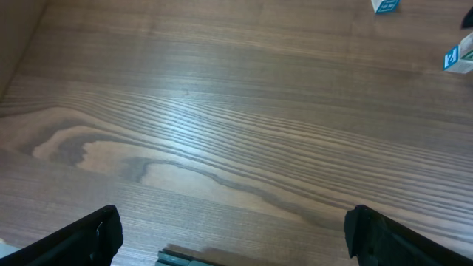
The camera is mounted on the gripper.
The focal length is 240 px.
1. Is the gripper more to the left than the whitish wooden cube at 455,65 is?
yes
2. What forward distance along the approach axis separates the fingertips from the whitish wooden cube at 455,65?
29.9 centimeters
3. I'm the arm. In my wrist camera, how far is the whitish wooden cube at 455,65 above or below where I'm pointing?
0.7 centimeters up
